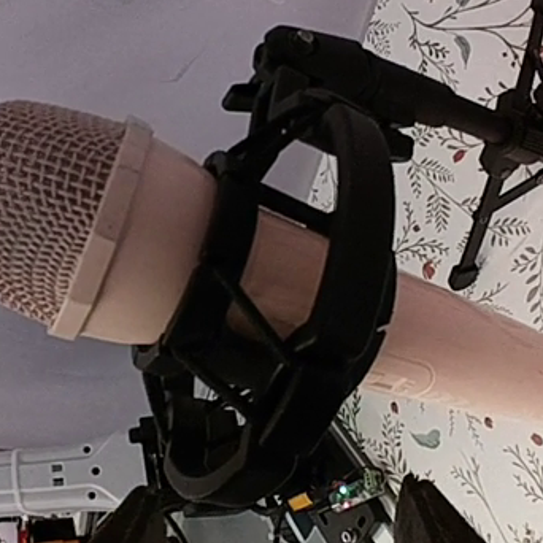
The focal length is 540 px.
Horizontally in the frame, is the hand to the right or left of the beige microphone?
Right

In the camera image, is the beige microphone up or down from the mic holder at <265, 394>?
Up

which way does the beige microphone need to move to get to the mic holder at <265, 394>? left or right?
Right

